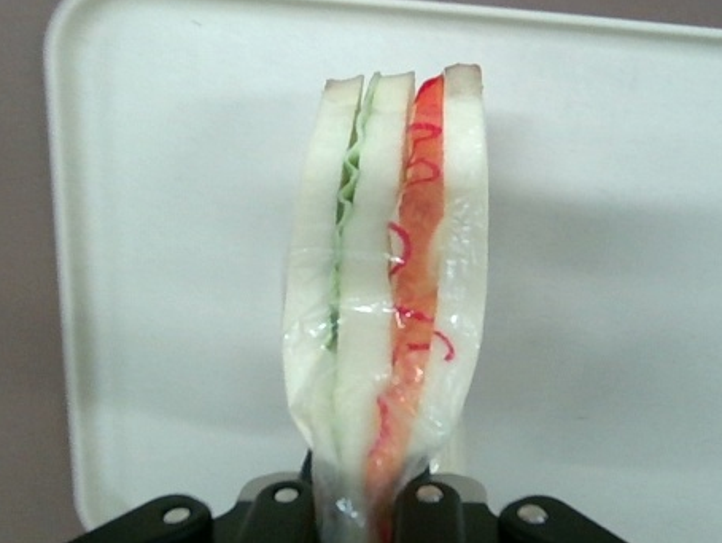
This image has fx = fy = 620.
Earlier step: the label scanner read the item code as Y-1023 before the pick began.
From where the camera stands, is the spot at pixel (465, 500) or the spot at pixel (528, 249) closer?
spot at pixel (465, 500)

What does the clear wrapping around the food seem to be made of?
It seems to be made of thin, transparent plastic film.

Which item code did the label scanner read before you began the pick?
Y-1023

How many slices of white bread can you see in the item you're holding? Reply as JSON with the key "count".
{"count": 3}

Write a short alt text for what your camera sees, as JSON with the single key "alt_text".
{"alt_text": "A plastic-wrapped sandwich with green and orange-red fillings held between black gripper fingers above a white tray"}

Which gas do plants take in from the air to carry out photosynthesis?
Carbon dioxide

